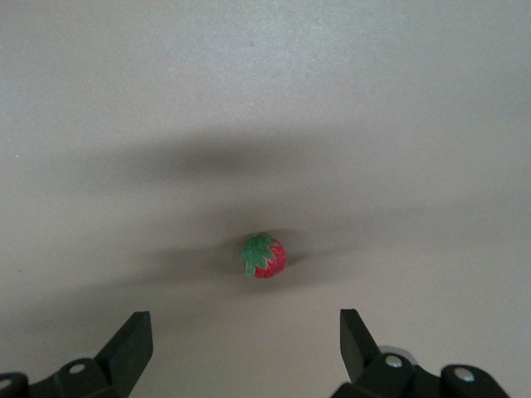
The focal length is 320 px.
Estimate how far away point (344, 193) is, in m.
0.233
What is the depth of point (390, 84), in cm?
20.9
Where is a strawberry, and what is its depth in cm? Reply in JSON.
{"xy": [262, 256], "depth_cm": 22.9}
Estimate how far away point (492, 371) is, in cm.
29.0
